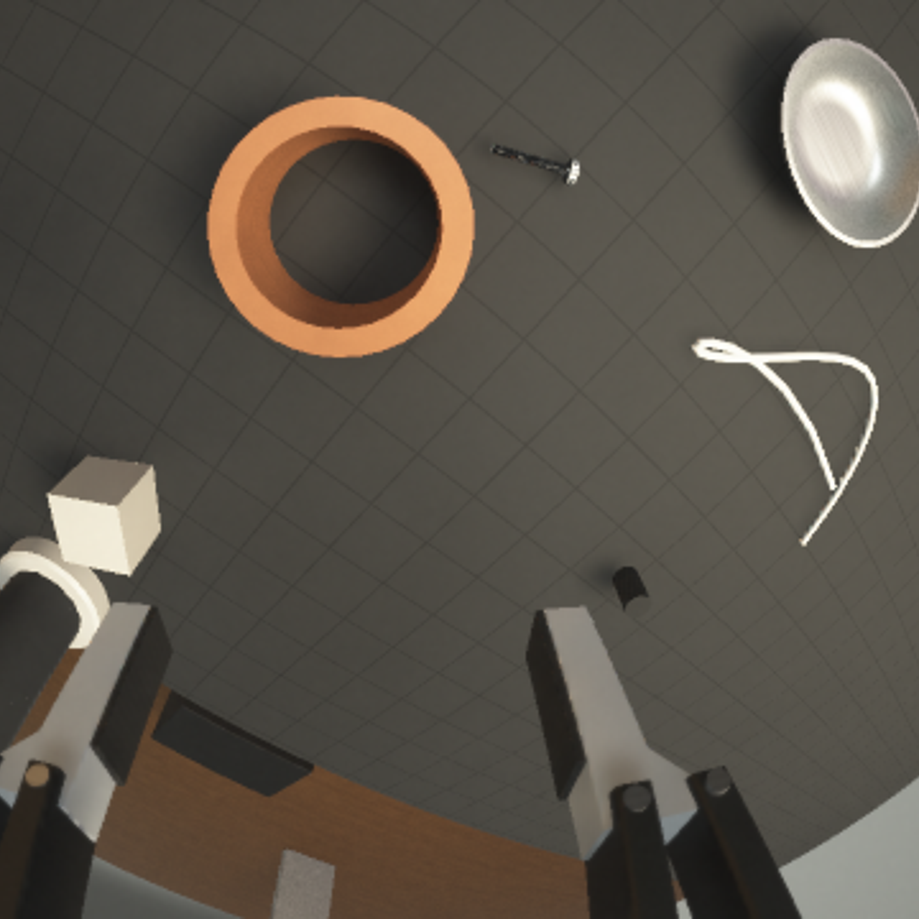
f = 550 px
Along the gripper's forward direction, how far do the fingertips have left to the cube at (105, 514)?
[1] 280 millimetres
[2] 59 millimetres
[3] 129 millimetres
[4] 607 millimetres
3
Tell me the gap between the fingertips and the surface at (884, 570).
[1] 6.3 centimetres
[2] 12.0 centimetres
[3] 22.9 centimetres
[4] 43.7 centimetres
4
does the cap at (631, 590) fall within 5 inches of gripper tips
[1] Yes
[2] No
2
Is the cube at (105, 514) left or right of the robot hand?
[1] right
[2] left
2
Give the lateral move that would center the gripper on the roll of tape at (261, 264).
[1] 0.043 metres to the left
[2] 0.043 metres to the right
1
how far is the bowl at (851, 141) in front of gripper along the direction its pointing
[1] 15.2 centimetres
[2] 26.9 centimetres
1
